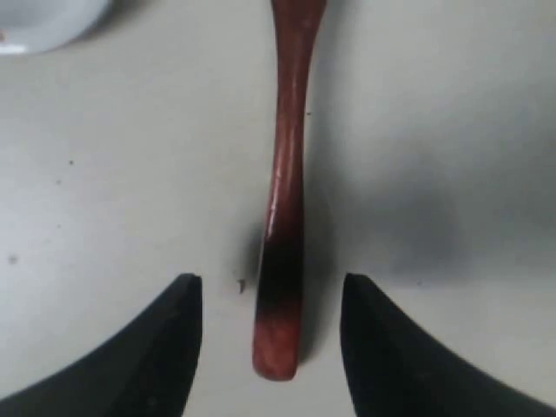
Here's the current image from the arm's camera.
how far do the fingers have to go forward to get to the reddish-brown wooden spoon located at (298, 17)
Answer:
2.5 centimetres.
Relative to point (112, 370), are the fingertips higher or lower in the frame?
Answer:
Higher.
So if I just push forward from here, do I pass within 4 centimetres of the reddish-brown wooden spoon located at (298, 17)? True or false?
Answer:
False.
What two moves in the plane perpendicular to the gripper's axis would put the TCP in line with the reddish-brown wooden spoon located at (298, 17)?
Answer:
0.7 centimetres to the right, 7.5 centimetres up.
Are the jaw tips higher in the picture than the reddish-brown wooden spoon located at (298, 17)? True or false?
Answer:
False.
